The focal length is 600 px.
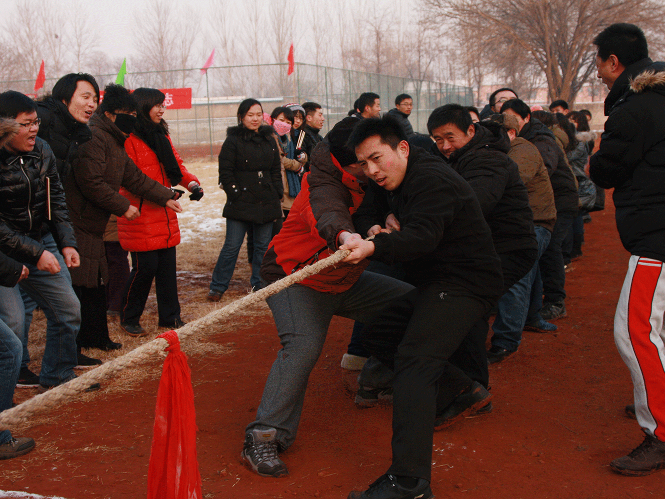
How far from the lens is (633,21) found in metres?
25.9

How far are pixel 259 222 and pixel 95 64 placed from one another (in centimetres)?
5294

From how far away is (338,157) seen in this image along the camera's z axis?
3.33 metres

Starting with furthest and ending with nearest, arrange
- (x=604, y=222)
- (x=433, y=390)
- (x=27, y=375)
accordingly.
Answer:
(x=604, y=222), (x=27, y=375), (x=433, y=390)

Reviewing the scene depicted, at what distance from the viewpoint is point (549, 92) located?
101ft

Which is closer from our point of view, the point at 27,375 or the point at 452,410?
the point at 452,410

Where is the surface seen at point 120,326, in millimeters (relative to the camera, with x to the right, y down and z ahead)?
(-2039, 741, 5732)

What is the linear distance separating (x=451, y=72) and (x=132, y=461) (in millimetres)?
49876

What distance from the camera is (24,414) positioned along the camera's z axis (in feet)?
6.66

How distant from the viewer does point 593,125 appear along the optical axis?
126 feet

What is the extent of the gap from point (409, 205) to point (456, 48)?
29.3 meters

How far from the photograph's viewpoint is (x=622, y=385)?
13.6 ft

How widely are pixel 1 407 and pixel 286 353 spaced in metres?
1.60

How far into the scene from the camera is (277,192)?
688 cm

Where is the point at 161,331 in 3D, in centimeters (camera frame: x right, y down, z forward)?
(-162, 77, 566)

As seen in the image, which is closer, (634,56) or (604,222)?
(634,56)

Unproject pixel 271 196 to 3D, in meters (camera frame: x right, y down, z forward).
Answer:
(-0.69, -0.60, 6.76)

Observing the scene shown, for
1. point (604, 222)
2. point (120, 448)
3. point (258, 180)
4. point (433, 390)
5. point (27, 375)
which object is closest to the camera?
point (433, 390)

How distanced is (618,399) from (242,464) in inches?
97.1

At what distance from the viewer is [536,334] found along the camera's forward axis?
5416 millimetres

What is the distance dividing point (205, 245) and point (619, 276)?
244 inches

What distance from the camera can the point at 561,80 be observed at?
29.7 metres

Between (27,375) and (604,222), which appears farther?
(604,222)
